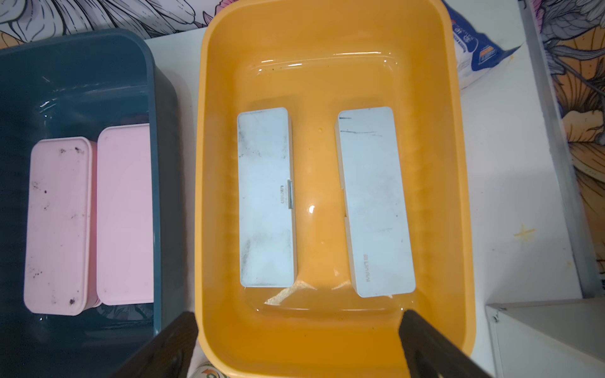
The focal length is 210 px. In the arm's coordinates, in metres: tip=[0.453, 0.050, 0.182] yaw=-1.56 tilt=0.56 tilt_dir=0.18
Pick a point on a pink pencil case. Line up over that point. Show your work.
Pink pencil case: at (60, 285)
Going straight down, the gripper lands at: (312, 254)
Offset right in the picture ≈ -0.309 m
Offset up in the picture ≈ -0.038 m
Picture right, in the arm's axes = (cos(yaw), sin(yaw)) = (cos(-1.56), sin(-1.56)) = (0.011, -1.000)
Picture up, in the arm's axes = (-sin(yaw), cos(yaw)) = (1.000, 0.011)
Move = offset right × picture right + offset up × picture up = -0.309 × (0.011, -1.000) + (-0.038) × (1.000, 0.011) = (-0.041, 0.309) m
Target = tip + move = (0.453, 0.050) + (-0.041, 0.309) = (0.412, 0.359) m
Length of the move = √((-0.041)² + 0.309²) = 0.312 m
Lined up before the move (within 0.02 m)? 0.312 ≥ 0.02, so no
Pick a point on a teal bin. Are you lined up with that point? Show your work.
Teal bin: at (85, 83)
Going straight down, the gripper lands at: (312, 254)
Offset right in the picture ≈ -0.318 m
Offset up in the picture ≈ 0.215 m
Picture right, in the arm's axes = (cos(yaw), sin(yaw)) = (cos(-1.56), sin(-1.56)) = (0.011, -1.000)
Picture up, in the arm's axes = (-sin(yaw), cos(yaw)) = (1.000, 0.011)
Move = offset right × picture right + offset up × picture up = -0.318 × (0.011, -1.000) + 0.215 × (1.000, 0.011) = (0.212, 0.320) m
Target = tip + move = (0.453, 0.050) + (0.212, 0.320) = (0.665, 0.370) m
Length of the move = √(0.212² + 0.320²) = 0.384 m
Lined up (within 0.02 m)? 0.384 ≥ 0.02, so no
